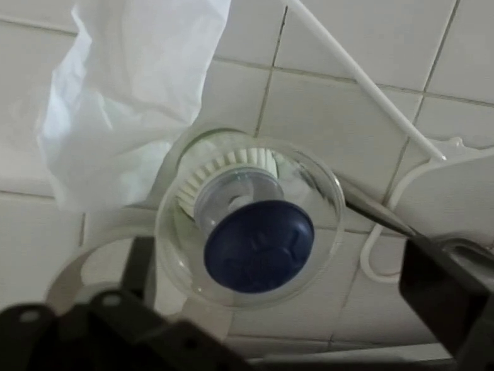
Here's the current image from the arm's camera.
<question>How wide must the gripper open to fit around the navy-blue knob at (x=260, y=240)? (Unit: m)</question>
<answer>0.057</answer>
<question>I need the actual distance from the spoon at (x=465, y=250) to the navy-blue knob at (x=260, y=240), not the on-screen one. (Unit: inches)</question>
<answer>9.2</answer>
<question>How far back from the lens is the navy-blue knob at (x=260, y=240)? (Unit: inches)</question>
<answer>8.8</answer>
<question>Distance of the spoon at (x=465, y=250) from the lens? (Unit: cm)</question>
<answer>36.7</answer>
